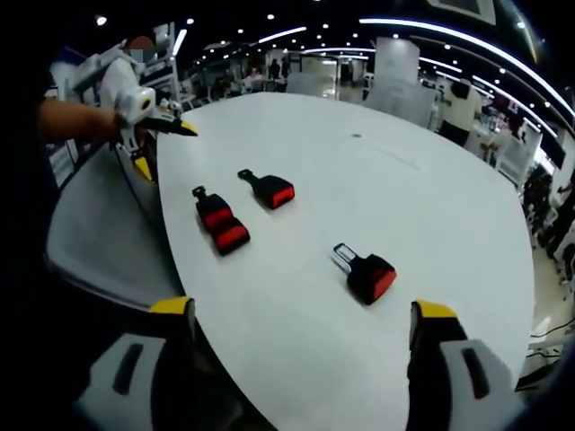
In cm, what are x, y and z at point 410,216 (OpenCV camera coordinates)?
(21.7, -0.6, 30.8)

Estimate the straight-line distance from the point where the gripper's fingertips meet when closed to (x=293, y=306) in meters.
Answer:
0.091

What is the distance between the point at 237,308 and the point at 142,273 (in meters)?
0.154

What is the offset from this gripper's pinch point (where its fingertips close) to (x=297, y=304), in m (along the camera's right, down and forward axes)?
(0.001, 0.039, 0.083)

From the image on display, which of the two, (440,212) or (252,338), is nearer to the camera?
(252,338)

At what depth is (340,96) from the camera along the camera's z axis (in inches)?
138.14

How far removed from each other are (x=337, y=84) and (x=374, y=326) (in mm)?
4599

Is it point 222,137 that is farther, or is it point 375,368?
point 222,137

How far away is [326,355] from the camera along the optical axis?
164 millimetres

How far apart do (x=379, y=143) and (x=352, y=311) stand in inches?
21.92

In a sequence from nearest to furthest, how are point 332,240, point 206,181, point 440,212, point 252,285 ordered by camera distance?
1. point 252,285
2. point 332,240
3. point 440,212
4. point 206,181

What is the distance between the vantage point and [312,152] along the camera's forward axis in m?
0.489

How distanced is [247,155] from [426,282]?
496 mm

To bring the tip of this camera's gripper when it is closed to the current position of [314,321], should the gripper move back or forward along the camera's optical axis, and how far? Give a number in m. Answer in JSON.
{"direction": "forward", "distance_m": 0.068}

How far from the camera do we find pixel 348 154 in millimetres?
481

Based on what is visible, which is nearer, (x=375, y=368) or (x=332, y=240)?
(x=375, y=368)

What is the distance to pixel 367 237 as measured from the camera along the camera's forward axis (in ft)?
0.909

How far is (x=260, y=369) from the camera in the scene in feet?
0.503

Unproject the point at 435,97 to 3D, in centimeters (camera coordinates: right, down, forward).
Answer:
(217.2, -187.9, 183.5)

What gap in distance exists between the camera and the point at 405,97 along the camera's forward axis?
227.5 cm

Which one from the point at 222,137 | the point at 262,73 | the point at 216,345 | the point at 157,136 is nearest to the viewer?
the point at 216,345

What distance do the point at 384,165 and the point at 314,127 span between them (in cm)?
33.4

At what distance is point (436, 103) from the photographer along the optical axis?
73.62 inches

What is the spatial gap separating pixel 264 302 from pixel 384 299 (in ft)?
0.493

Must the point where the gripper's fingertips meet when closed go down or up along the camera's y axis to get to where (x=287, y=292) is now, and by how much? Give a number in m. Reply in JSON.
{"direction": "down", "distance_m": 0.027}

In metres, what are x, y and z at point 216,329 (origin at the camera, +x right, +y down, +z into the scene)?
(-0.091, 0.129, 0.183)

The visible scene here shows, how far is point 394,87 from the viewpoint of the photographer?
7.759 feet
